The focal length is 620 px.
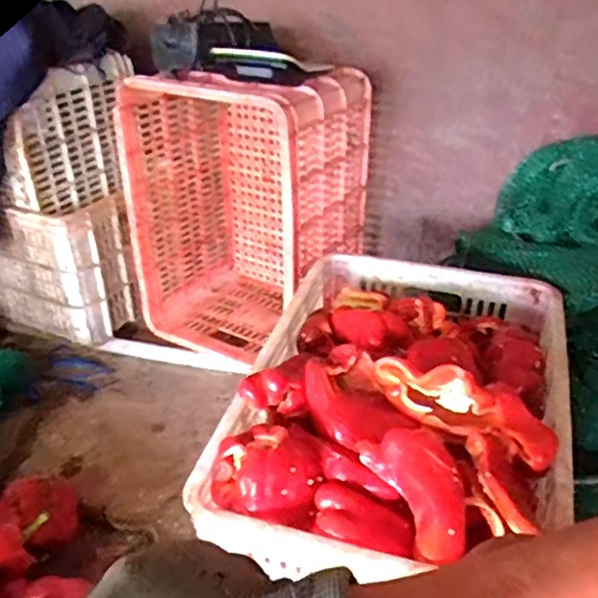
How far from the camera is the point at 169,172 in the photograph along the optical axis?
1240 mm

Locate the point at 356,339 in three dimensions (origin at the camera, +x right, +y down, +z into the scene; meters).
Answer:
(0.075, 0.054, 0.818)

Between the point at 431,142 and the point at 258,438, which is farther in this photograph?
the point at 431,142

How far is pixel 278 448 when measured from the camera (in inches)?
24.08

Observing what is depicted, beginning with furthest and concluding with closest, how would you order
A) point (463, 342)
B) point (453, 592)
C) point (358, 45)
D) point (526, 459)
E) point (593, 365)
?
point (358, 45) > point (593, 365) > point (463, 342) > point (526, 459) > point (453, 592)

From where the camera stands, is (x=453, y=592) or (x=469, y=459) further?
(x=469, y=459)

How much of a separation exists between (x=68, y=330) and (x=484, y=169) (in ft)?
2.91

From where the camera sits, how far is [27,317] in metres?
1.28

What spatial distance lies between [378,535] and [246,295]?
2.939 ft

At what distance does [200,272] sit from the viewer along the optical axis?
1396 mm

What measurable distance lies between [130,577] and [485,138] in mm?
1134

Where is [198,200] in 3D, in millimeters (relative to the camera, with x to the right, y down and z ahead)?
(-213, -209, 1320)

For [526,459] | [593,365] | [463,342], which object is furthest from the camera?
[593,365]

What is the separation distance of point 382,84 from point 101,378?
0.80m

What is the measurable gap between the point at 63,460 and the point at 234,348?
37.3 centimetres

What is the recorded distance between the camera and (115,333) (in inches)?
50.26

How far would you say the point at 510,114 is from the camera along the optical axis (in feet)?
3.77

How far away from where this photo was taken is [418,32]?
114.0cm

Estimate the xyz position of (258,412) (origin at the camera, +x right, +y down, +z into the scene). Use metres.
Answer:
(-0.046, 0.130, 0.707)

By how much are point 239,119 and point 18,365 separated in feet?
2.14

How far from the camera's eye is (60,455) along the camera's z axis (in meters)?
1.04

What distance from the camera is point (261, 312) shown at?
1.37 meters

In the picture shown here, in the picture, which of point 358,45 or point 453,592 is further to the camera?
point 358,45
